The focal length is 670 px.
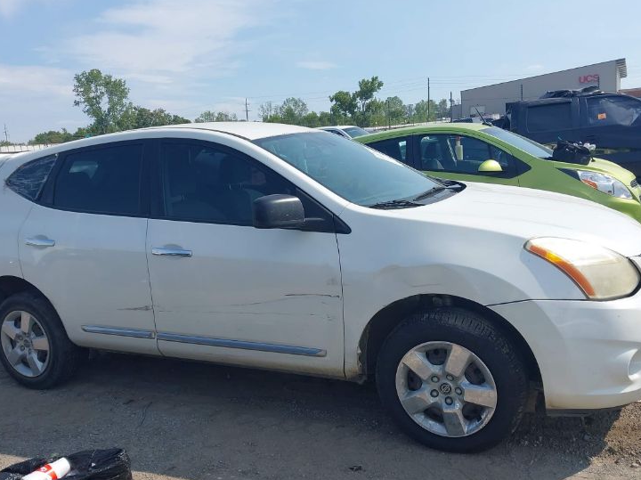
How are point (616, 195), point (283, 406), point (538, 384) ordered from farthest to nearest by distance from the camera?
point (616, 195) > point (283, 406) > point (538, 384)

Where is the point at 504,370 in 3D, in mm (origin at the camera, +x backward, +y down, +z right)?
(-3333, 649, 911)

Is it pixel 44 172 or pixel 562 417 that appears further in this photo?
pixel 44 172

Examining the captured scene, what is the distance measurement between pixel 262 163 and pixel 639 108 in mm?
9670

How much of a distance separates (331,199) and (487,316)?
105 centimetres

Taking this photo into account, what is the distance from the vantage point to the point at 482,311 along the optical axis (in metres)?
3.43

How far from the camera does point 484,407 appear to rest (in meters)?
3.43

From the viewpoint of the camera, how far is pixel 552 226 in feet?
11.5

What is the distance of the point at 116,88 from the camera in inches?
1906

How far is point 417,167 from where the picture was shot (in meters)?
7.46

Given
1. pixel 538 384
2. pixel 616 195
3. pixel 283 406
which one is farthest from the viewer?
pixel 616 195

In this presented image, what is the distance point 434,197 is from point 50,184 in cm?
272

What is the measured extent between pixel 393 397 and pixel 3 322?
9.79ft

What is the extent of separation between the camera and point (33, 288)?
15.6ft

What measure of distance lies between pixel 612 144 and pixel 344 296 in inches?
371

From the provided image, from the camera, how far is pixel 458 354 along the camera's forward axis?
3419 millimetres

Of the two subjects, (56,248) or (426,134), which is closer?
(56,248)

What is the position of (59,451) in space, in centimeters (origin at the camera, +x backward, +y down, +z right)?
(-383, 123, -152)

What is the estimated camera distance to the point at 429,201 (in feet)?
13.2

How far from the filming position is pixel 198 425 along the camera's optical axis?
161 inches

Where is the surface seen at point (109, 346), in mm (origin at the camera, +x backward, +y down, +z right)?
(-4502, 729, -1437)

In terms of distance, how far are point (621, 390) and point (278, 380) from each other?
7.53 ft

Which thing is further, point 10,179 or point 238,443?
point 10,179
